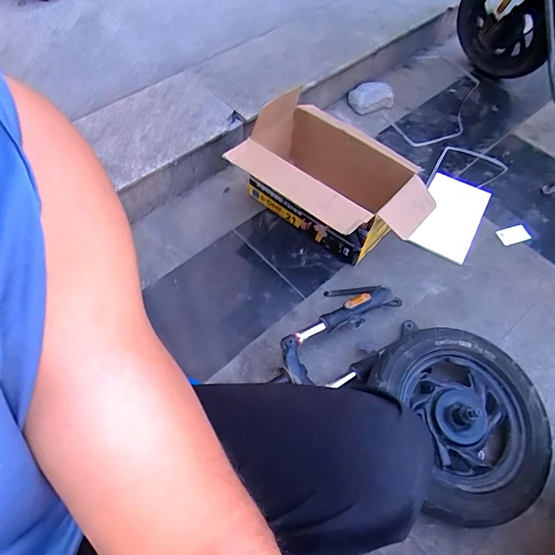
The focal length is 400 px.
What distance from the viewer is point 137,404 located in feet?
0.66

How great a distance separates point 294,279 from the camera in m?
1.06

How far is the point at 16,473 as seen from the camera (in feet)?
0.58

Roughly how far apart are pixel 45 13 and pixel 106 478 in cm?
173.7

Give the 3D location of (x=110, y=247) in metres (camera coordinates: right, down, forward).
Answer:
(-0.087, -0.016, 0.207)

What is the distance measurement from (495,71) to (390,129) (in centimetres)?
63.1

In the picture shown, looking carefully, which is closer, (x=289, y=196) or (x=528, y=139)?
(x=289, y=196)

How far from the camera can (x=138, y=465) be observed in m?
0.20

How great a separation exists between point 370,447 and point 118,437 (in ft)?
0.80

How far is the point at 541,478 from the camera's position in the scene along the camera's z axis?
0.76 metres

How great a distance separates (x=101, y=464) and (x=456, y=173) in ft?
4.57

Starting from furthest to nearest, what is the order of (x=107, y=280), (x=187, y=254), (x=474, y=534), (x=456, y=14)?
(x=456, y=14) > (x=187, y=254) > (x=474, y=534) > (x=107, y=280)

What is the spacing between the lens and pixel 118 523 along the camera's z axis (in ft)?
0.65

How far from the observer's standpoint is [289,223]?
3.730 ft

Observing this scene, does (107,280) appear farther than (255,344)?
No

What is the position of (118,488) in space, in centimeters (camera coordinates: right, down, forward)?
(-7.7, 10.3, 19.3)

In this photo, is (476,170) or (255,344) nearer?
(255,344)

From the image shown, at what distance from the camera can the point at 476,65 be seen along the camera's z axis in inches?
63.74

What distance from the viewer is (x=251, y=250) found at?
111.6 centimetres

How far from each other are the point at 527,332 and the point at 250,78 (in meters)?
1.06

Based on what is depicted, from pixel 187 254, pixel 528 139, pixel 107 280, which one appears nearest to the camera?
pixel 107 280

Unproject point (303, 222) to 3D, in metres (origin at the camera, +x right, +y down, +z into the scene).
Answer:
(0.071, -0.153, 1.100)

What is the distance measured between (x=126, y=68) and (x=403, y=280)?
109.4 cm
